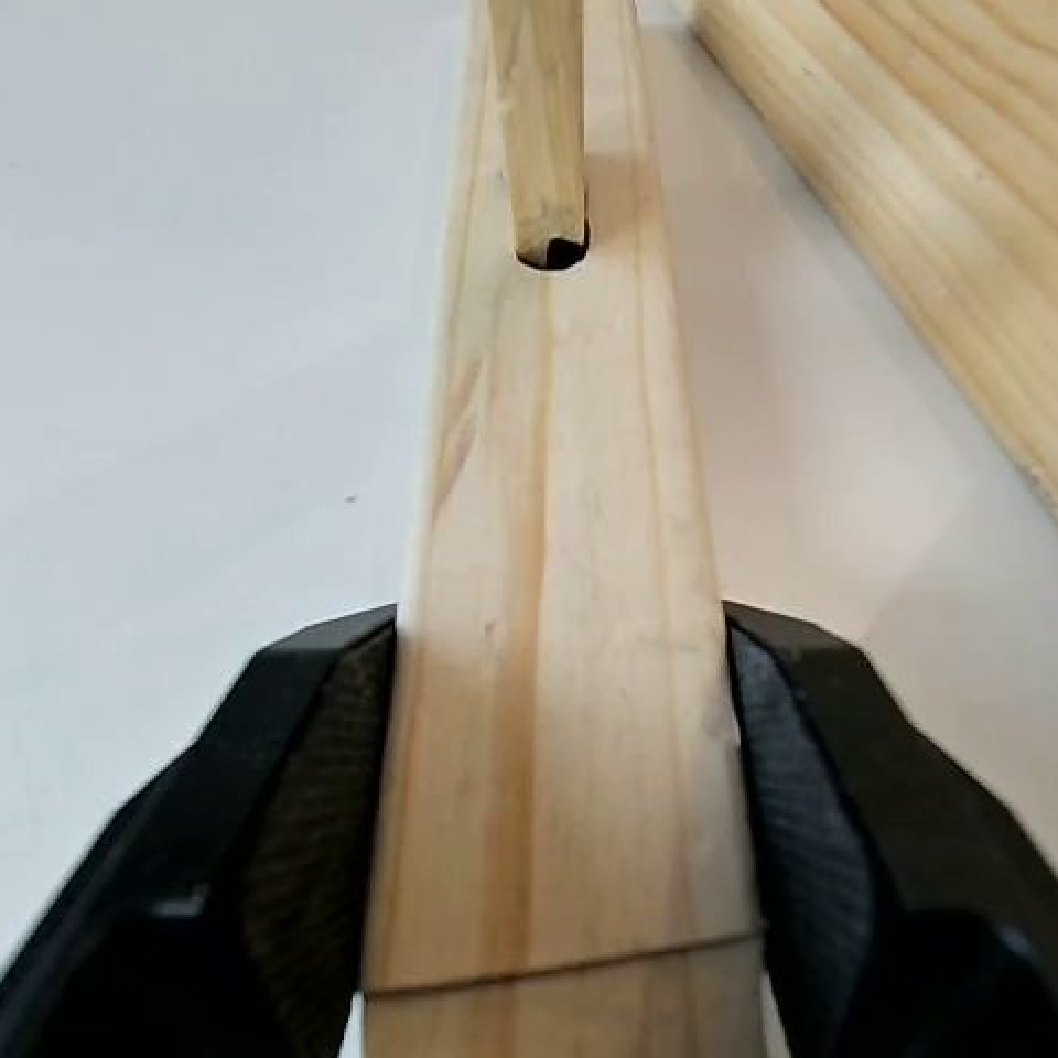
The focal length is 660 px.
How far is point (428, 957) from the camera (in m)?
0.07
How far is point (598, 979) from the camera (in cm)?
6.4
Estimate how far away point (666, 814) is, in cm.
7.1
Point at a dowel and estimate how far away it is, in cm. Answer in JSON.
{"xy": [545, 109], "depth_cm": 9.7}
